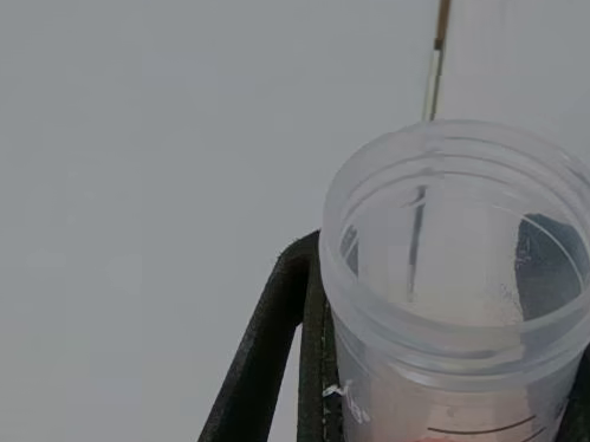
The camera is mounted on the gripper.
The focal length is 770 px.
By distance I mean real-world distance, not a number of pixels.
What distance is there between the spot at (524, 105) and the spot at (121, 125)? Answer in a sentence.
=> The distance is about 153 millimeters.
Hey, which is nearer the camera, the spot at (142, 422) or the spot at (524, 105)? Answer in a sentence.
=> It looks like the spot at (524, 105) is nearer.
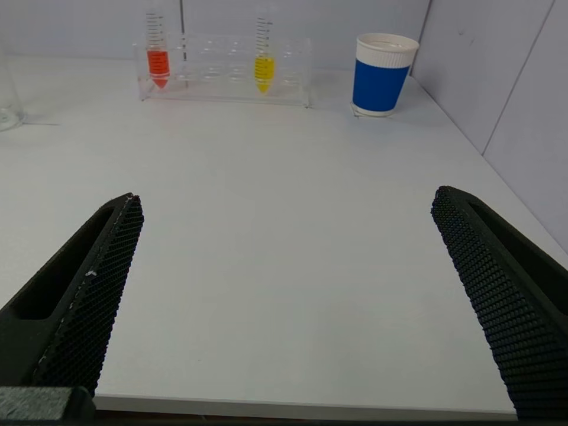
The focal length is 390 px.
What distance is there between the spot at (244, 343) and the spot at (173, 136)? Answer in a sentence.
=> The distance is about 290 millimeters.
Hey, which is nearer the camera, the spot at (217, 207) or the spot at (244, 343)? Answer in a sentence.
=> It looks like the spot at (244, 343) is nearer.
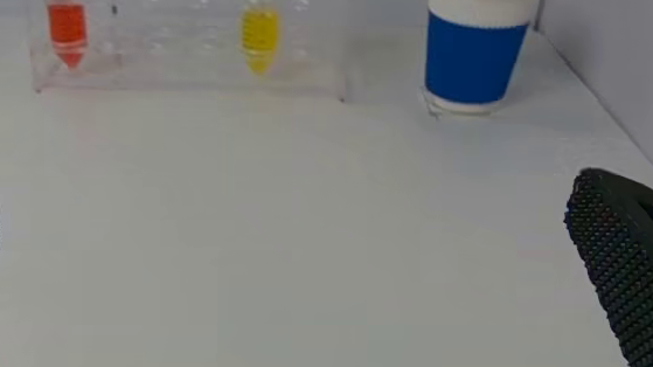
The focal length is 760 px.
What distance is there between the spot at (46, 350) and the spot at (629, 50)? Answer in a sentence.
=> The distance is about 451 millimeters.
Hey, which is nearer the camera, the spot at (333, 253) or the spot at (375, 182)? Answer in a sentence.
=> It looks like the spot at (333, 253) is nearer.
